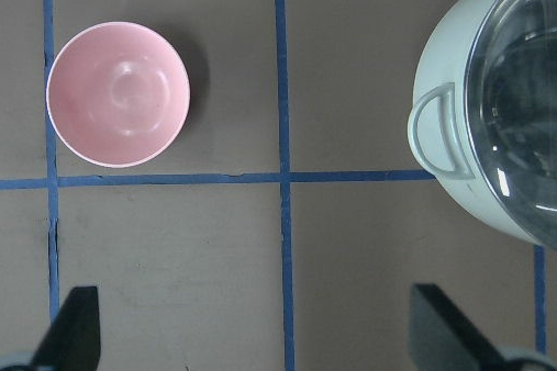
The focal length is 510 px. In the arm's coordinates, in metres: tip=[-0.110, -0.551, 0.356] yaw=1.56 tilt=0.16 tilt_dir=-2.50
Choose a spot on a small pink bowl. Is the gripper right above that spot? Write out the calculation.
Small pink bowl: at (117, 93)
Going straight down, the gripper lands at: (258, 178)
Gap right in the image ~ -0.142 m
Gap up in the image ~ 0.087 m
Image right, in the arm's axes = (cos(yaw), sin(yaw)) = (cos(1.56), sin(1.56)) = (0.011, 1.000)
Image up, in the arm's axes = (-sin(yaw), cos(yaw)) = (-1.000, 0.011)
Move = gap right * image right + gap up * image up = -0.142 * (0.011, 1.000) + 0.087 * (-1.000, 0.011) = (-0.089, -0.141) m
Goal = tip + move = (-0.110, -0.551) + (-0.089, -0.141) = (-0.199, -0.692) m
Distance to move = sqrt((-0.089)**2 + (-0.141)**2) = 0.167 m
Lined up (within 0.02 m)? 0.167 >= 0.02, so no
